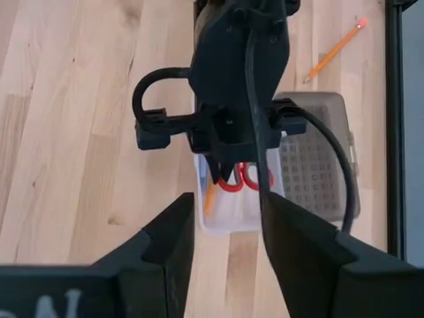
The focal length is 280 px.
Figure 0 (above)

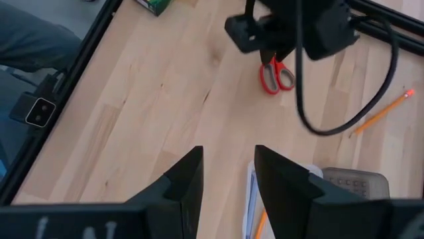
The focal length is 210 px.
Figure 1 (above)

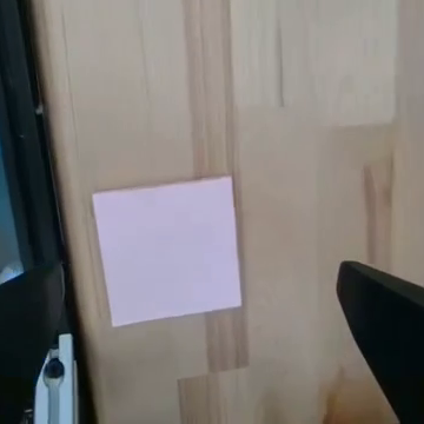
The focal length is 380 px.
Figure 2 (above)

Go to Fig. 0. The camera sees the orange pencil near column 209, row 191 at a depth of eighteen inches.
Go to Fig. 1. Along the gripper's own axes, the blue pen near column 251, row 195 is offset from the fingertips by three inches right, eight inches down and nine inches forward.
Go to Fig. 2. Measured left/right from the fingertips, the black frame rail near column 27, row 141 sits three inches left.
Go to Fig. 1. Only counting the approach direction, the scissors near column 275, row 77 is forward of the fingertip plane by fourteen inches.
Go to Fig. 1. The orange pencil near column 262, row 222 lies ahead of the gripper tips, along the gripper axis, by eight inches.
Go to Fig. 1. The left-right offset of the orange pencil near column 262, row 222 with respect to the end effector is three inches right.
